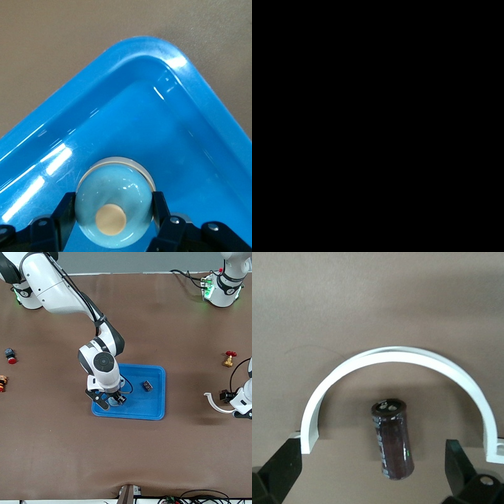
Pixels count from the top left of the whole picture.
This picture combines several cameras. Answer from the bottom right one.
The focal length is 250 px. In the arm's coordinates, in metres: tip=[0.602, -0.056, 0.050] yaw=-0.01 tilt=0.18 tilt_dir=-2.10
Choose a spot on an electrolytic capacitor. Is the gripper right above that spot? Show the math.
Electrolytic capacitor: pixel (391, 439)
Where the gripper would land: (378, 429)
Gap right in the picture ~ 0.010 m
Gap up in the picture ~ -0.008 m
Picture right, in the arm's axes = (cos(yaw), sin(yaw)) = (cos(-0.01), sin(-0.01)) = (1.000, -0.010)
Picture up, in the arm's axes = (-sin(yaw), cos(yaw)) = (0.010, 1.000)
Move = gap right * picture right + gap up * picture up = 0.010 * (1.000, -0.010) + (-0.008) * (0.010, 1.000) = (0.010, -0.008) m
New position = tip + move = (0.602, -0.056) + (0.010, -0.008) = (0.612, -0.064) m
Length of the move = sqrt(0.010**2 + (-0.008)**2) = 0.013 m
Lined up (within 0.02 m)? 0.013 < 0.02, so yes
